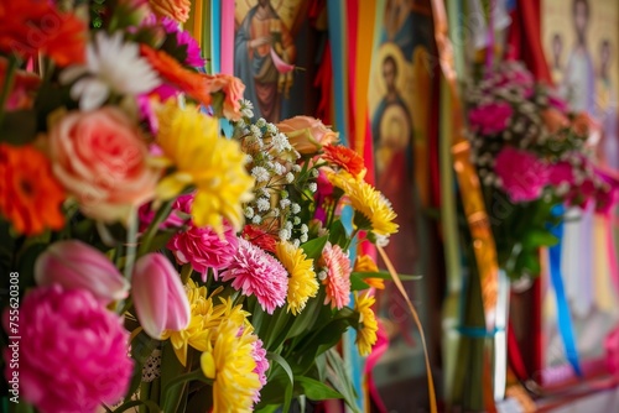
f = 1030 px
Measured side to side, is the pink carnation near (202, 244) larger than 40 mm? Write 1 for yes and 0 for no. 1
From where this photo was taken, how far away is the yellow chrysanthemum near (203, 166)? 637 mm.
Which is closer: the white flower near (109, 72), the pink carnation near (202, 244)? The white flower.
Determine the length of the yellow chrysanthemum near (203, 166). 91 mm.
